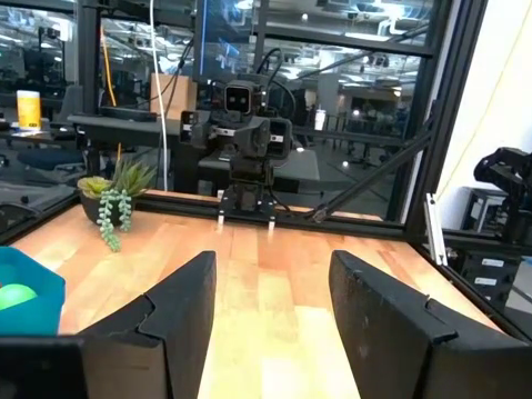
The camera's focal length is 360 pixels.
For the fingers to point straight at the blue tupperware seen at (x=29, y=318), how much horizontal and vertical travel is needed? (Unit: centimetres) Answer in a sentence.
Answer:
The horizontal and vertical correction to target the blue tupperware seen at (x=29, y=318) is 19.6 cm left and 14.6 cm down.
Work out how far left or right the green ball is from the claw. (Unit: centimetres) Answer in a sentence.
Answer:
The left/right displacement of the green ball relative to the tool tip is 23.0 cm left.
up/down in my cam frame to face the green ball
Answer in a sentence.
Answer:
To point right at the green ball, the image-frame shift for the gripper is down.
Project the fingertip-to-blue tupperware seen at (x=29, y=318) vector onto the approach axis: how long is it? (Unit: centimetres) Answer in a sentence.
Answer:
Projected onto the approach axis, the distance from the fingertips to the blue tupperware seen at (x=29, y=318) comes to 16.2 cm.
How far must you still advance to be level with the green ball? (Unit: centimetres) Answer in a sentence.
Answer:
The green ball lies ahead of the gripper tips, along the gripper axis, by 19.6 cm.
